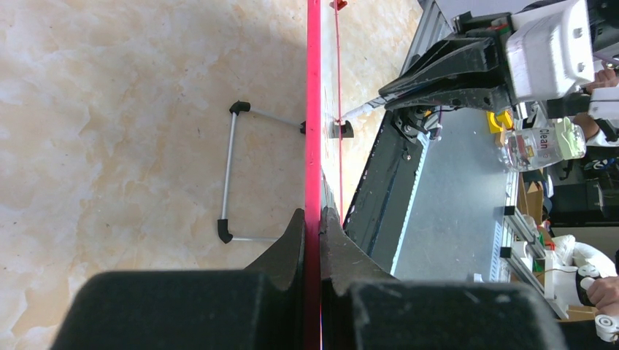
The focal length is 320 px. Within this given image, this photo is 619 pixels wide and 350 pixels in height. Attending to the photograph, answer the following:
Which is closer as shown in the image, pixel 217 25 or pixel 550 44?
pixel 550 44

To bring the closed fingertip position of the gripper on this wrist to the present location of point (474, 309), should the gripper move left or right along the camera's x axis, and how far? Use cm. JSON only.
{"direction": "right", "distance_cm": 1.6}

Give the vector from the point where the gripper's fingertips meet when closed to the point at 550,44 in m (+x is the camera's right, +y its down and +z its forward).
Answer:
(0.129, -0.090, 0.020)

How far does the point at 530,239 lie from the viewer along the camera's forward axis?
0.883 m

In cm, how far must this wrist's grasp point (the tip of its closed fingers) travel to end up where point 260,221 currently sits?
22.2

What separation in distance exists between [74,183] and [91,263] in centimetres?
6.6

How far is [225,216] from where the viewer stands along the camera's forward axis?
0.332m

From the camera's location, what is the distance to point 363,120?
515 millimetres

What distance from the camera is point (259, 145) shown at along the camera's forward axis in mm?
374

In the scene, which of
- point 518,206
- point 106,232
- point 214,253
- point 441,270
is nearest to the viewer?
point 106,232

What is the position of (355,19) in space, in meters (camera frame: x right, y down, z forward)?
(0.069, -0.266, 0.536)

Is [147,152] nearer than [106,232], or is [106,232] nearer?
[106,232]

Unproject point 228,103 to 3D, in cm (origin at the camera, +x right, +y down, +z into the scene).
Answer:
(-9.7, -8.1, 35.5)

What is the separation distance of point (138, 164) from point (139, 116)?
0.046 meters

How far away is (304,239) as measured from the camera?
0.102 meters

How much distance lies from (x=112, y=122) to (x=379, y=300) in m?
0.312

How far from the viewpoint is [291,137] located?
0.407 meters

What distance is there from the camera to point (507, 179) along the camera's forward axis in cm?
90.9

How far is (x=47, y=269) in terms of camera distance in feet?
0.769

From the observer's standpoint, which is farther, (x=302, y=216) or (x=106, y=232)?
(x=106, y=232)

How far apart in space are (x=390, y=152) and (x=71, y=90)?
0.444 metres

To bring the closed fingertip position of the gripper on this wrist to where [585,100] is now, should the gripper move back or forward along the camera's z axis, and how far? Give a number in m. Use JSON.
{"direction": "forward", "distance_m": 0.038}

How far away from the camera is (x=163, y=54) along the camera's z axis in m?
0.314

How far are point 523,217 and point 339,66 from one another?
0.727 meters

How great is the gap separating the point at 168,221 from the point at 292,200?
0.148m

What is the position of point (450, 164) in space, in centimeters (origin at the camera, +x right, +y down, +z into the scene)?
(29.4, -2.3, 68.3)

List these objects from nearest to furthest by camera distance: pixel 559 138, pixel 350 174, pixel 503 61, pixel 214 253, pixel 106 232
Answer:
pixel 503 61
pixel 106 232
pixel 214 253
pixel 350 174
pixel 559 138
